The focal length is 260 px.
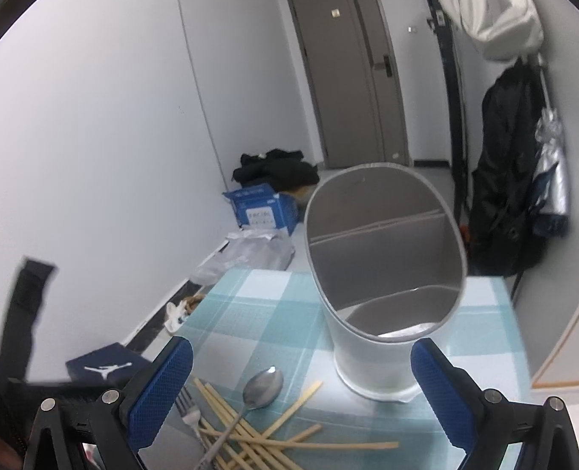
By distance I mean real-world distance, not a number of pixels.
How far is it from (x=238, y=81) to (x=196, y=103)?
18.07 inches

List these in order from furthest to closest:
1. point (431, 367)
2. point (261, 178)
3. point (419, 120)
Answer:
1. point (419, 120)
2. point (261, 178)
3. point (431, 367)

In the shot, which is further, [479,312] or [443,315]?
[479,312]

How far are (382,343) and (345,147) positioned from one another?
258.1cm

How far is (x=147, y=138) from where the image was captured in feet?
3.083

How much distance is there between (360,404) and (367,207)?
0.176 meters

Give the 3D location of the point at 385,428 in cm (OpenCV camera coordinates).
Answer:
(8.1, 16.4, 16.7)

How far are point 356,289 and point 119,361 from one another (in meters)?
0.834

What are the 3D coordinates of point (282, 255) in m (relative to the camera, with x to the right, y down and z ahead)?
(-0.030, 0.090, 1.153)

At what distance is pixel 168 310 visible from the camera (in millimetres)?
955

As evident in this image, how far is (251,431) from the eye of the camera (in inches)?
7.37

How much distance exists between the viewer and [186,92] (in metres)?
1.107

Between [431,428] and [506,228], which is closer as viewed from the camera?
[431,428]

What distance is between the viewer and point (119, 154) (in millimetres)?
830

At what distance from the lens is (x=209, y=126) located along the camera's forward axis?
127.6cm

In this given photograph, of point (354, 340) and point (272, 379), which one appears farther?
point (272, 379)

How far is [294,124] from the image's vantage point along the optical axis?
2.187 metres

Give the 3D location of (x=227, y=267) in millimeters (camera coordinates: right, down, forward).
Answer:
(-250, 128, 1030)

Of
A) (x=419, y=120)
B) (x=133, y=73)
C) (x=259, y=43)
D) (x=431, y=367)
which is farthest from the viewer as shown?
(x=419, y=120)

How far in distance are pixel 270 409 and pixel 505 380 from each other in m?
0.236

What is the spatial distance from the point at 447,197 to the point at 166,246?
1.685 m

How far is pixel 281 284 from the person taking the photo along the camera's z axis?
0.385 m

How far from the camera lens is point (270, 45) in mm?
1795
